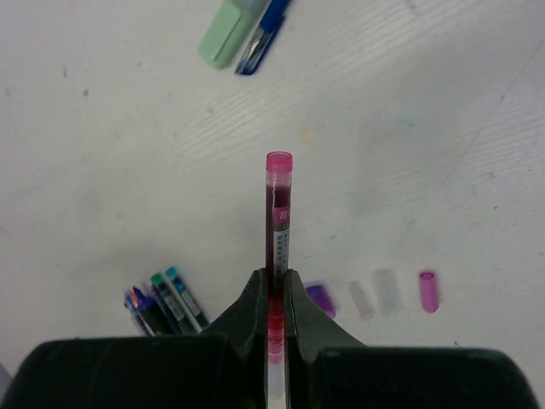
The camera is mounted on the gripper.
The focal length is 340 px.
distance camera to the surface at 256,66 = 246 mm
nearer of the surface at 18,243 and the surface at 404,181 = the surface at 404,181
the surface at 372,194 depth value = 254 mm
the surface at 18,243 distance from the surface at 372,194 = 476 mm
the surface at 263,204 range from camera = 292 mm
